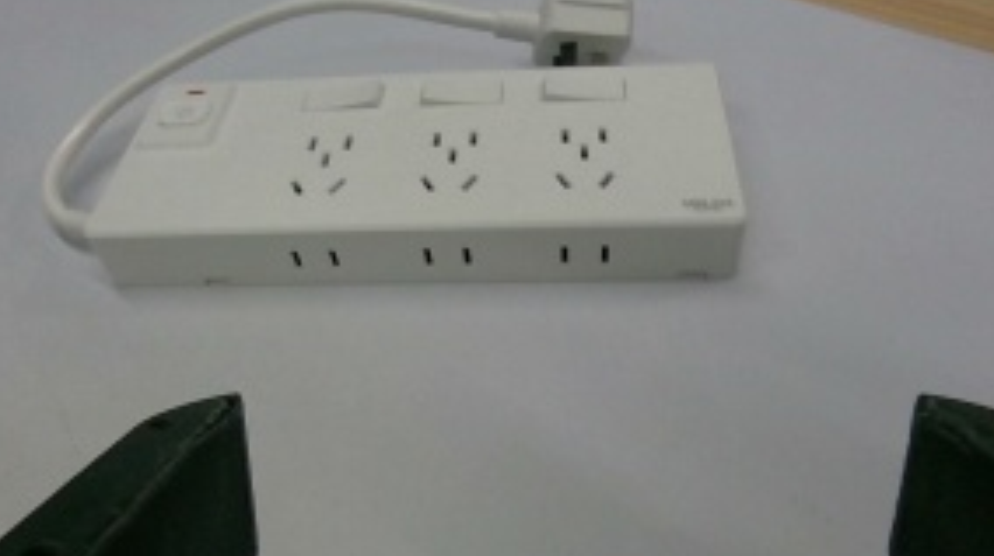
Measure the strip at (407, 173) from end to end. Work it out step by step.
Actual size ≈ 21.1 cm
Endpoints: (109, 178), (735, 169)
Size in pixels = √((735 − 109)² + (178 − 169)²) = 626 px
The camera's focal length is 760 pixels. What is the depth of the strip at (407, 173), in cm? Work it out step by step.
Depth = focal length × actual size ÷ size in pixels = 760 × 21.1 ÷ 626 = 25.6 cm
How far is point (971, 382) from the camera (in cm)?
21.5
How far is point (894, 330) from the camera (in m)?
0.229
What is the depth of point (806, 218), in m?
0.259
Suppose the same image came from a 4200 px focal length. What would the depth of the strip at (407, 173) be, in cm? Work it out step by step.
Depth = focal length × actual size ÷ size in pixels = 4200 × 21.1 ÷ 626 = 141.6 cm
